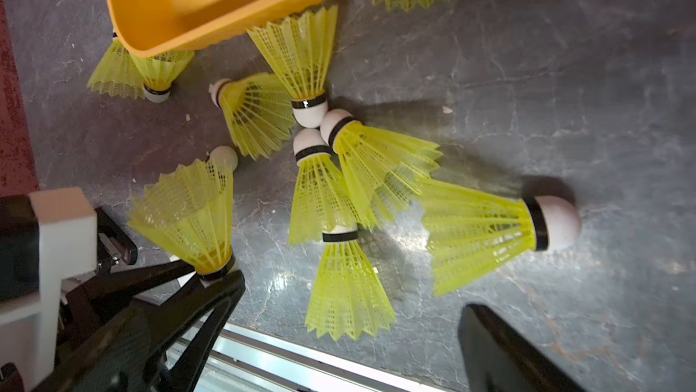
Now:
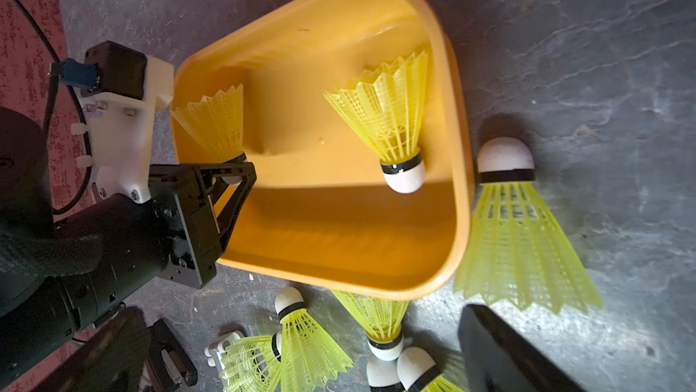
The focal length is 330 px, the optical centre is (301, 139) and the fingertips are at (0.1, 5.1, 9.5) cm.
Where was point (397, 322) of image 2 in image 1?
[318, 67]
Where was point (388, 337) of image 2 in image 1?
[311, 93]
